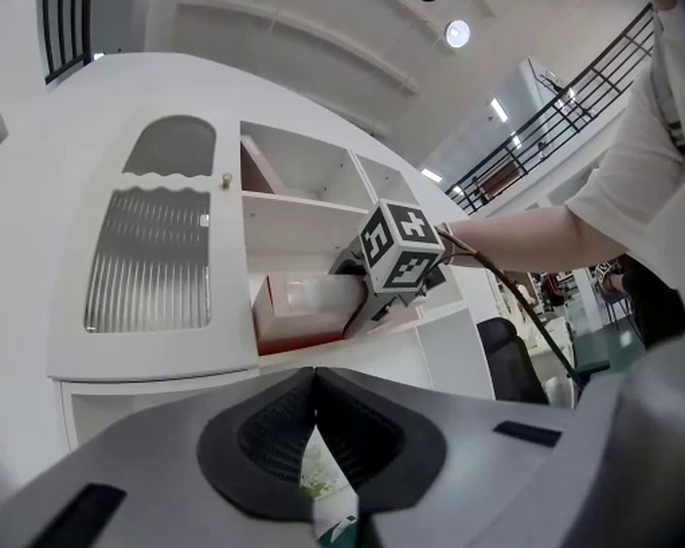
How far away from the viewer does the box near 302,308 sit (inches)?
About 9.3 in

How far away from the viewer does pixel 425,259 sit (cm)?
About 19.7 cm

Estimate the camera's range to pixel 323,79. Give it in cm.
About 300.8 cm

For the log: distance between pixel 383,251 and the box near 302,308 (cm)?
About 11.4 cm

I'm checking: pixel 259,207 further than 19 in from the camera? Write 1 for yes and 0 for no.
0

